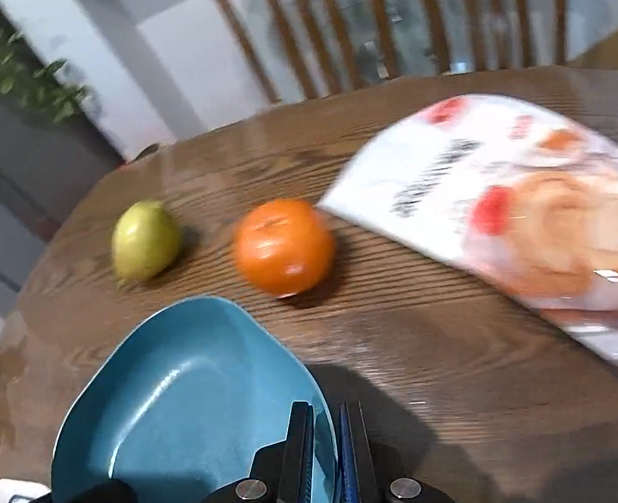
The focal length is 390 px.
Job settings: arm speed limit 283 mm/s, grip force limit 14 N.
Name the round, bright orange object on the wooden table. An orange
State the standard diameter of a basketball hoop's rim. A standard basketball hoop's rim is 18 inches (about 46 cm) in diameter.
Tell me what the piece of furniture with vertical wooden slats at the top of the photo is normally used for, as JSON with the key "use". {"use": "sitting on"}
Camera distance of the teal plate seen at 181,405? 0.16 meters
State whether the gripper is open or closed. The gripper is closed or nearly closed, with its fingers pinching the rim of the item between them.
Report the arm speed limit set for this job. The arm speed limit is 283 mm/s.
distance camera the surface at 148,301 0.29 meters
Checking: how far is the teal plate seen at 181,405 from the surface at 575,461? 0.19 meters
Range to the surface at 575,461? 0.13 meters
